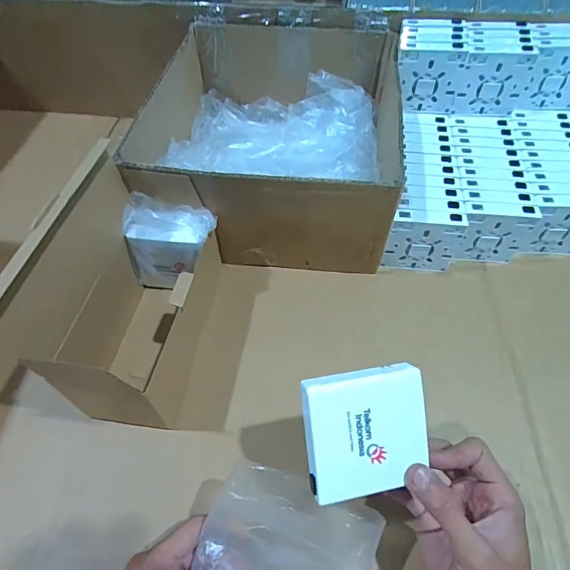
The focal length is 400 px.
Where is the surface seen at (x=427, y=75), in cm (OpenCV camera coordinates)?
(19.0, -27.9, 53.3)

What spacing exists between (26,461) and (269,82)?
597 mm

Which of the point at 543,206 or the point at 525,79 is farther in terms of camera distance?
the point at 525,79

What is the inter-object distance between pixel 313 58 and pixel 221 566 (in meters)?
0.634

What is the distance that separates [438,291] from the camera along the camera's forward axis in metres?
0.511

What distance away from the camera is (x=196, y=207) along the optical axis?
44.2cm

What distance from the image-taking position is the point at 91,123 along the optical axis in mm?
683

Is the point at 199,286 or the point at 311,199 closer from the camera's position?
the point at 311,199

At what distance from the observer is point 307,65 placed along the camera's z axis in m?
0.608

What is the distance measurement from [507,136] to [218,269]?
1.415 feet

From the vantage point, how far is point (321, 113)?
2.087ft

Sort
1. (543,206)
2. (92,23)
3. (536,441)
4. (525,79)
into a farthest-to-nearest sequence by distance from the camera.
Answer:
(92,23)
(525,79)
(543,206)
(536,441)

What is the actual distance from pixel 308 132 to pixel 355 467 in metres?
0.510

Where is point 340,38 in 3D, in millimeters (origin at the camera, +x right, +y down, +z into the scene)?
(80, -356, 578)

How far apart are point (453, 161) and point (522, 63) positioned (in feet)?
0.488

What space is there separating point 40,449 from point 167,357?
0.148 metres

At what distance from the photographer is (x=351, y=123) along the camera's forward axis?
0.617 metres

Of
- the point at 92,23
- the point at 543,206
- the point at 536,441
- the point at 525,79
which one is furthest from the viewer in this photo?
the point at 92,23

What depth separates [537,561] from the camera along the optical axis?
346mm

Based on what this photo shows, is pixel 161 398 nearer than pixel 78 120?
Yes

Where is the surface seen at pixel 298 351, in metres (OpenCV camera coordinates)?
(0.015, 0.078, 0.467)

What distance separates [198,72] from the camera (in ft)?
2.068

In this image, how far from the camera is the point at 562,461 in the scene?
0.387 meters
